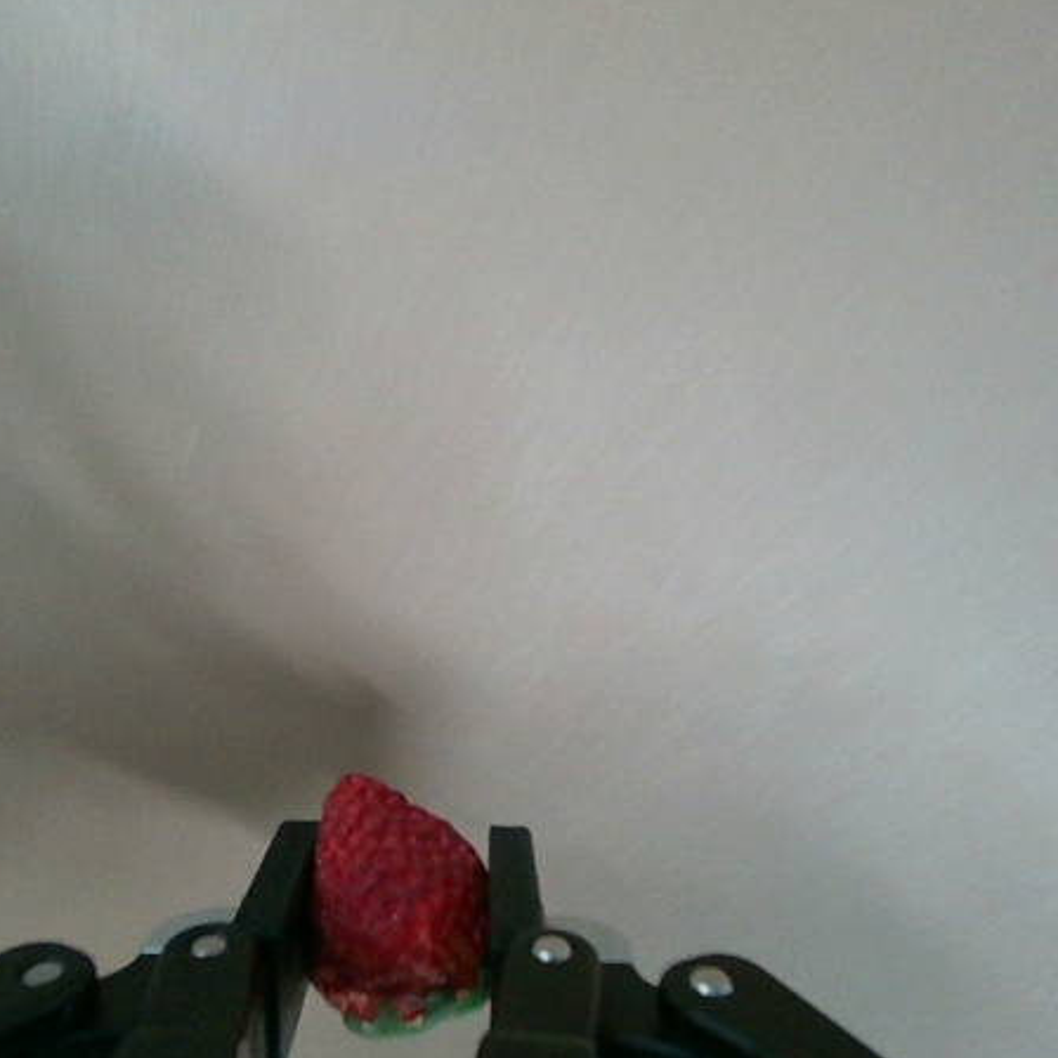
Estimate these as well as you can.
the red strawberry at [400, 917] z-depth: 0.13 metres
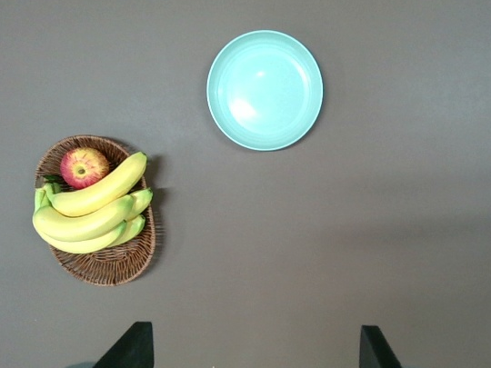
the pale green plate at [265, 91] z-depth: 0.62 metres
